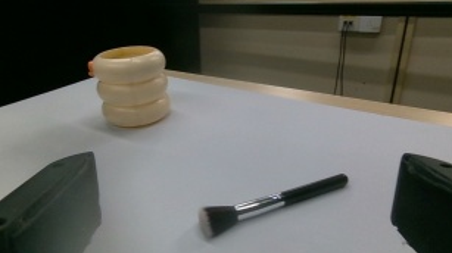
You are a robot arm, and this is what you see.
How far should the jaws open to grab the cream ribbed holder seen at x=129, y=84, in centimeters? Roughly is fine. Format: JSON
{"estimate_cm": 10}
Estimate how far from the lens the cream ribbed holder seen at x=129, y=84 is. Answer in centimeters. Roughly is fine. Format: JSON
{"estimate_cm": 43}
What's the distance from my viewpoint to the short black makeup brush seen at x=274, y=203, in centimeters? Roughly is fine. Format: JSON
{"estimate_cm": 28}
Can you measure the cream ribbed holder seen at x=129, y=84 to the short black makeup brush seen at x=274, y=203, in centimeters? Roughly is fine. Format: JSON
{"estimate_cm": 26}
